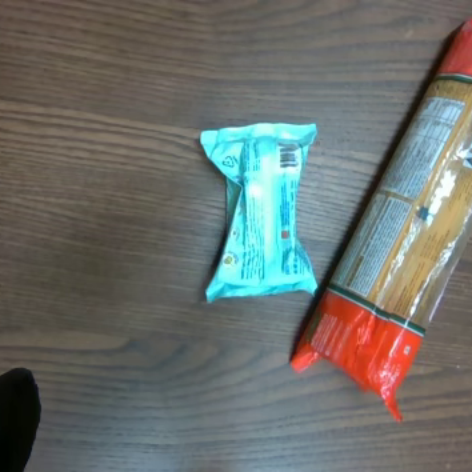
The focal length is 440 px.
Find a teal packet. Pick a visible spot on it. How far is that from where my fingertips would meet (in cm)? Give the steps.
Where the fingertips would meet: at (255, 394), depth ≈ 9.5 cm
Teal packet: at (255, 152), depth ≈ 30.3 cm
Forward = object depth - fingertip depth = 30.3 - 9.5 = 20.8 cm
Right of the fingertips ≈ -0.2 cm
Down from the fingertips ≈ -9.6 cm
Straight-line distance = sqrt(forward^2 + right^2 + down^2) = sqrt(20.8^2 + (-0.2)^2 + (-9.6)^2) = 22.9 cm
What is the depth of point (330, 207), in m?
0.342
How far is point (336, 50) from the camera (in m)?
0.341
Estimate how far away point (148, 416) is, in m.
0.329
